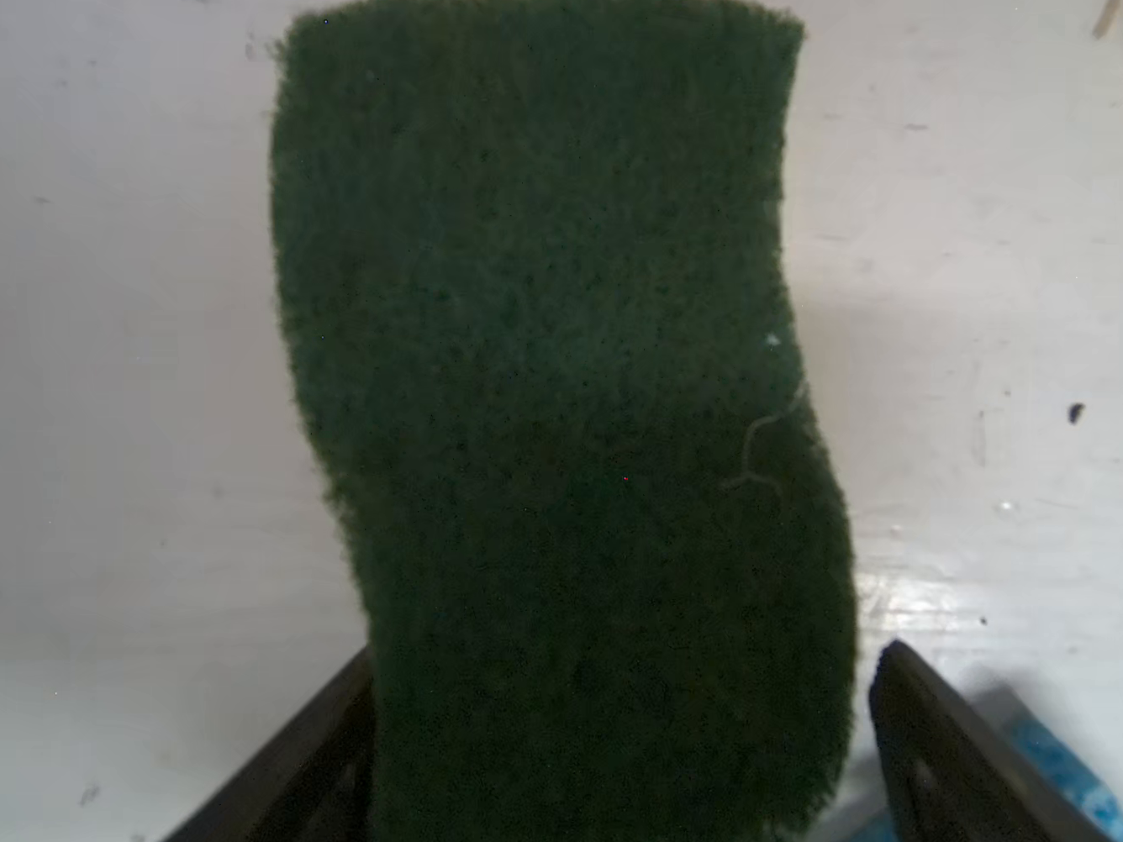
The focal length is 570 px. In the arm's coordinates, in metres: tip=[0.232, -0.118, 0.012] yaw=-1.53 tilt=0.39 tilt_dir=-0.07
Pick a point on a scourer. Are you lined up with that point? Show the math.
Scourer: at (525, 152)
Spot straight below the gripper: (626, 672)
Gap right in the picture ≈ -0.013 m
Gap up in the picture ≈ 0.076 m
Picture right, in the arm's axes = (cos(yaw), sin(yaw)) = (cos(-1.53), sin(-1.53)) = (0.041, -0.999)
Picture up, in the arm's axes = (-sin(yaw), cos(yaw)) = (0.999, 0.041)
Move = gap right × picture right + gap up × picture up = -0.013 × (0.041, -0.999) + 0.076 × (0.999, 0.041) = (0.075, 0.016) m
Target = tip + move = (0.232, -0.118) + (0.075, 0.016) = (0.307, -0.102) m
Distance to move = √(0.075² + 0.016²) = 0.077 m
Lined up (within 0.02 m)? 0.077 ≥ 0.02, so no
